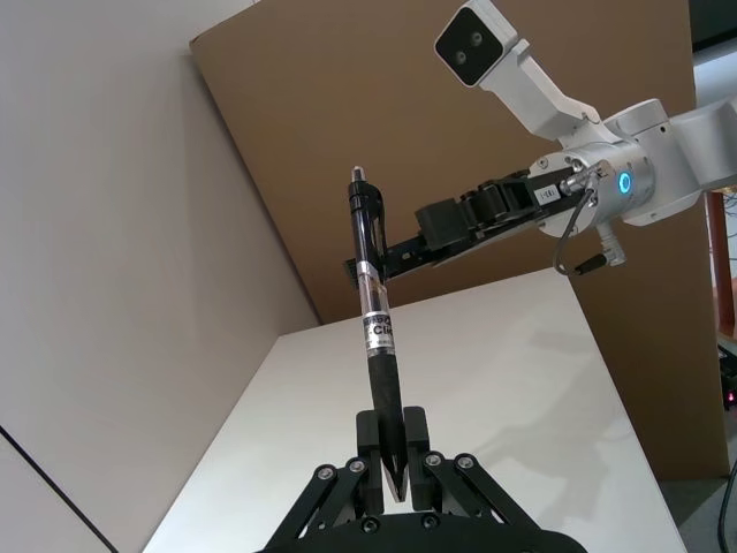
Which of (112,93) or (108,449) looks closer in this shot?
(108,449)

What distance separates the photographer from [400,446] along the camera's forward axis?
15.9 cm

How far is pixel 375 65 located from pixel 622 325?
23.83 inches

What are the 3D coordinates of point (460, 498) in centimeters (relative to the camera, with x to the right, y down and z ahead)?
(2.7, 6.4, 13.2)

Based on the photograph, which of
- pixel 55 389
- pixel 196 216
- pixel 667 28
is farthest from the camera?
pixel 196 216

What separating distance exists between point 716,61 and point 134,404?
5.775 feet

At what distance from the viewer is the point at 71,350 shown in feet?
1.60

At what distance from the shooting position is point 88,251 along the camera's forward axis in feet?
1.75

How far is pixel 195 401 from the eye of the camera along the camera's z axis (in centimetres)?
62.8

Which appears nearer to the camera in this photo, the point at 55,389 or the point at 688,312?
the point at 55,389

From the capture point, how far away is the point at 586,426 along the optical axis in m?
0.44

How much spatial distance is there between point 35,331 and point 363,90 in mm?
542

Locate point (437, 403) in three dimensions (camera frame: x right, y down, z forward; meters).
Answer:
(0.080, 0.144, 0.523)

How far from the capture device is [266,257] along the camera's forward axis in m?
0.88

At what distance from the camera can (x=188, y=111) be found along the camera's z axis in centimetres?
75.2

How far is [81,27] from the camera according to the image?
592 mm

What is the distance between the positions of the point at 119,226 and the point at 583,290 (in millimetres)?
725
